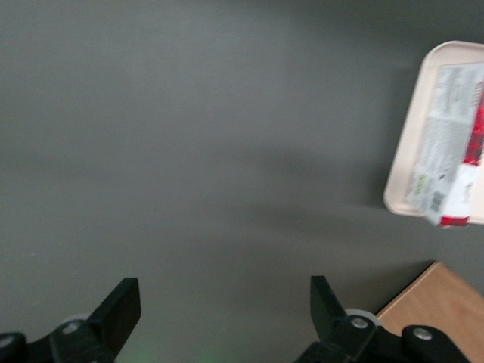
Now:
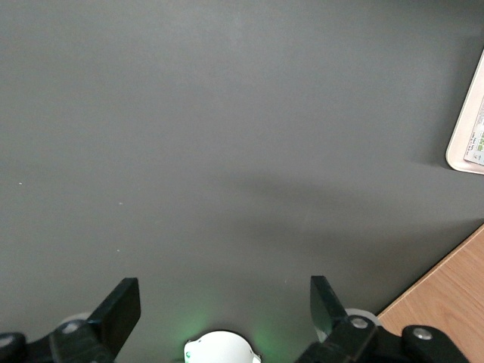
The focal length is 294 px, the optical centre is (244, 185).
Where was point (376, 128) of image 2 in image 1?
[304, 168]
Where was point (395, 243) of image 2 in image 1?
[334, 288]
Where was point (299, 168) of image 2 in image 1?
[223, 211]
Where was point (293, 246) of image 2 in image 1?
[224, 291]
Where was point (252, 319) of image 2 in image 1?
out of view
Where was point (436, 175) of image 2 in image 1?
[374, 217]
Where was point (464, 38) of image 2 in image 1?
[395, 71]
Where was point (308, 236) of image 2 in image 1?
[240, 281]
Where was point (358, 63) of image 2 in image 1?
[279, 97]
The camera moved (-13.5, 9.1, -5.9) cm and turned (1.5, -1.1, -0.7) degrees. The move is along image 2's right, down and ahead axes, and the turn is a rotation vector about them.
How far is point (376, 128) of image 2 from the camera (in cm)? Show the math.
Same point in image 1: (304, 168)
Lens distortion: small
Without the rotation = (304, 168) rotated by (-1.5, 1.1, 0.7) degrees = (310, 176)
Parallax in x = 310 - 376 = -66 px
Pixels from centre = 310 - 244 = 66 px
Depth = (focal length · move right - pixels from centre · move ahead) / parallax = (294 · (-13.5) - 66 · (-5.9)) / (-66) = (-3969 - (-389.4)) / (-66) = -3579.6 / (-66) = 54.2 cm
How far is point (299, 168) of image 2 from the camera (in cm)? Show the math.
Same point in image 1: (223, 211)
Lens distortion: small
Without the rotation = (223, 211) rotated by (-1.5, 1.1, 0.7) degrees = (228, 219)
Parallax in x = 228 - 299 = -71 px
Pixels from centre = 228 - 244 = -16 px
Depth = (focal length · move right - pixels from centre · move ahead) / parallax = (294 · (-13.5) - (-16) · (-5.9)) / (-71) = (-3969 - 94.4) / (-71) = -4063.4 / (-71) = 57.2 cm
